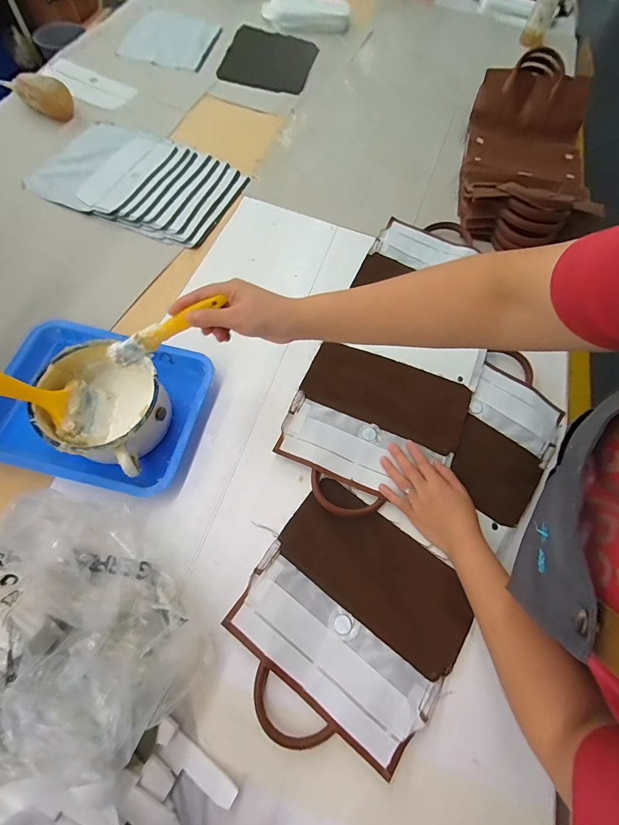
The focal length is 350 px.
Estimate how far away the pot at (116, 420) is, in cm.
46.5
